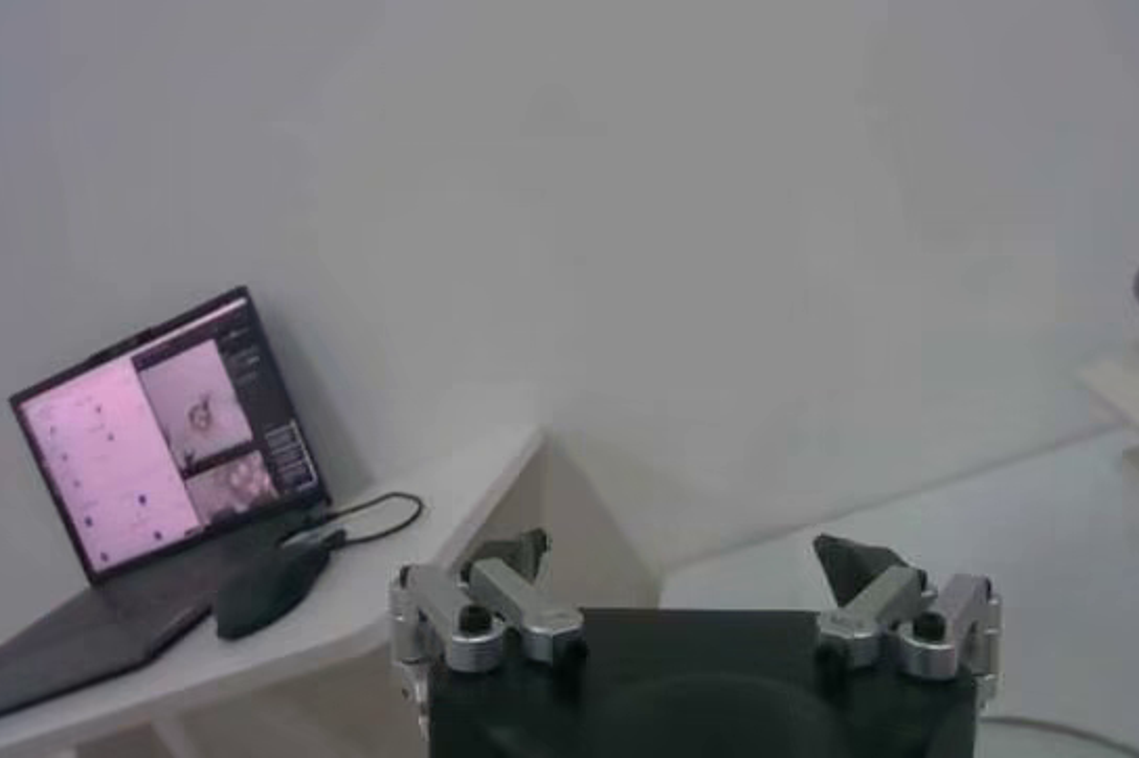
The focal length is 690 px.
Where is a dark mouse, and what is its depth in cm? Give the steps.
Pixel: (264, 591)
Edges: (217, 621), (332, 549)
Size in pixels = √((332 − 217)² + (621 − 549)²) = 136 px
Real size ≈ 9.8 cm
Depth = focal length × real size / size in pixels = 690 × 9.8 / 136 = 49.7 cm
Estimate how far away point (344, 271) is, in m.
0.714
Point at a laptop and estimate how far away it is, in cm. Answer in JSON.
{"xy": [162, 430], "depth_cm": 76.5}
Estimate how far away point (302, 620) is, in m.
0.466
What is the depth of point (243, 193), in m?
0.707
